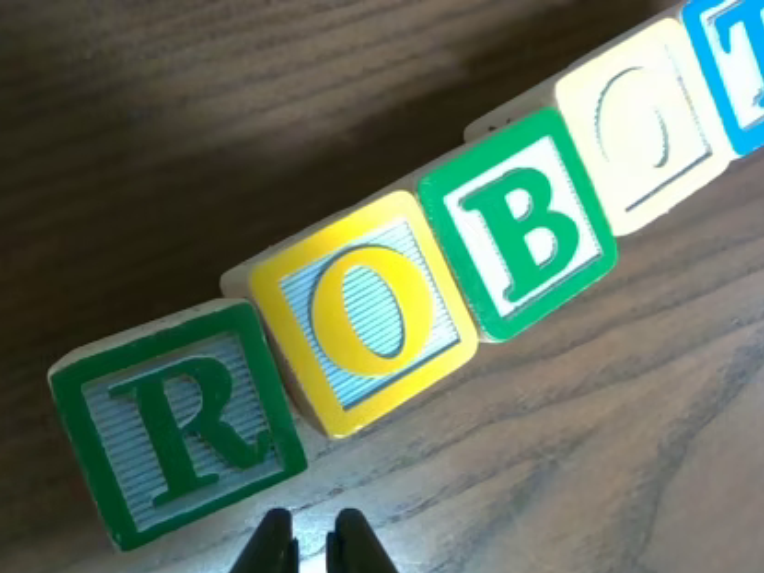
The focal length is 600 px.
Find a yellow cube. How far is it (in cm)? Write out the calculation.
Pixel: (350, 288)
Endpoints: (311, 229), (402, 401)
Size in pixels = √((402 − 311)² + (401 − 229)²) = 195 px
Real size ≈ 3.0 cm
Distance = focal length × real size / size in pixels = 600 × 3.0 / 195 = 9.2 cm
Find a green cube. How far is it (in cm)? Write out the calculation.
Pixel: (170, 402)
Endpoints: (79, 459), (279, 379)
Size in pixels = √((279 − 79)² + (459 − 379)²) = 215 px
Real size ≈ 2.9 cm
Distance = focal length × real size / size in pixels = 600 × 2.9 / 215 = 8.1 cm
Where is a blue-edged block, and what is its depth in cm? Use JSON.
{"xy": [759, 46], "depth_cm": 10.9}
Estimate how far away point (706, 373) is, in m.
0.149
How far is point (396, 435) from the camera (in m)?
0.126
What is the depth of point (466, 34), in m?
0.125
